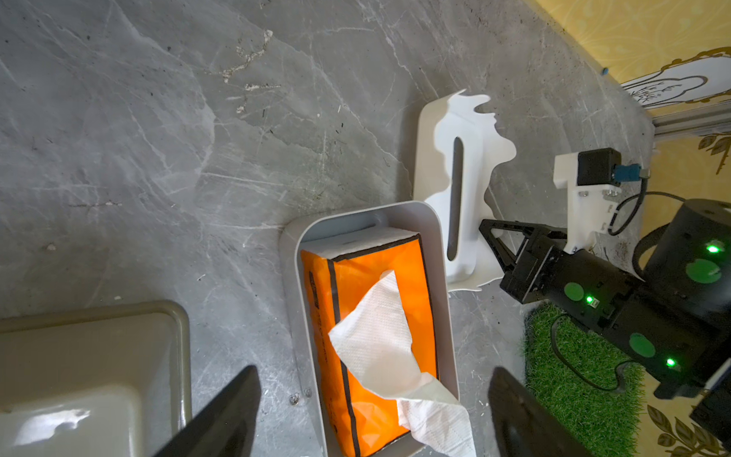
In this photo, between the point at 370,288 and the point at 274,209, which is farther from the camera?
the point at 274,209

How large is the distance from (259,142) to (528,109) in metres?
0.377

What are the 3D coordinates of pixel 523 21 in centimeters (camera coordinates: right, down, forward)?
(22.7, -27.8, 39.5)

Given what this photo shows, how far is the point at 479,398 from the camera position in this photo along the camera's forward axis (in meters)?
0.383

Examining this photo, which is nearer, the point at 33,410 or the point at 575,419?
the point at 33,410

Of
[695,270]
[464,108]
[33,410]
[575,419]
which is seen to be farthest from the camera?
[575,419]

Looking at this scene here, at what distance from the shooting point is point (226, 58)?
0.237m

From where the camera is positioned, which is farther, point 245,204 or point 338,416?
point 245,204

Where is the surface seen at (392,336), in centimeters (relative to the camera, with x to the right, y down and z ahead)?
(1.8, 6.7, 18.9)

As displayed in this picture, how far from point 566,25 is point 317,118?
0.461 m

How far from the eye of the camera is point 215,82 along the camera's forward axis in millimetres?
234

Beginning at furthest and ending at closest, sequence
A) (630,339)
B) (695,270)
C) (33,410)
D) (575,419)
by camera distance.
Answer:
(575,419) > (630,339) > (695,270) > (33,410)

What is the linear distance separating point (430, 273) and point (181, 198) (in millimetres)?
212

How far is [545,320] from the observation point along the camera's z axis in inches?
16.53

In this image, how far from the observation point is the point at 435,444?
8.12 inches

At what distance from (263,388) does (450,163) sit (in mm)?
293

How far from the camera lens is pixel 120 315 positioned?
21.2 cm

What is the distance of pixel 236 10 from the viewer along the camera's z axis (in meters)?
0.239

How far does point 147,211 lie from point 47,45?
0.116 metres

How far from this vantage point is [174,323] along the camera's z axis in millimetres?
225

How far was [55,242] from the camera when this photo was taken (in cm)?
19.8

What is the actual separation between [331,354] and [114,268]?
0.560ft

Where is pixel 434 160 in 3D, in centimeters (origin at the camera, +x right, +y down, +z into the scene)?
(7.8, -7.3, 31.8)
